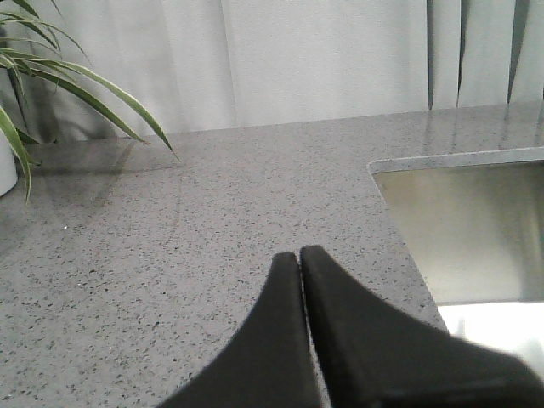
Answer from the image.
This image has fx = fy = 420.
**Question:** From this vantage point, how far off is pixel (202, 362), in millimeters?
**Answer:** Approximately 211 mm.

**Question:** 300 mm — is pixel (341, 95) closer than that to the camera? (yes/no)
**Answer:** No.

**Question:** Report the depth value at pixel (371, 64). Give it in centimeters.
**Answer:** It's roughly 54.2 cm from the lens.

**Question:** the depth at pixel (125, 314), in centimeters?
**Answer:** Around 24.6 cm.

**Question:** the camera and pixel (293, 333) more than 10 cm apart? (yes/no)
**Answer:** No.

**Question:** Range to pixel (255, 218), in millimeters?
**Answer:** 338 mm, roughly.

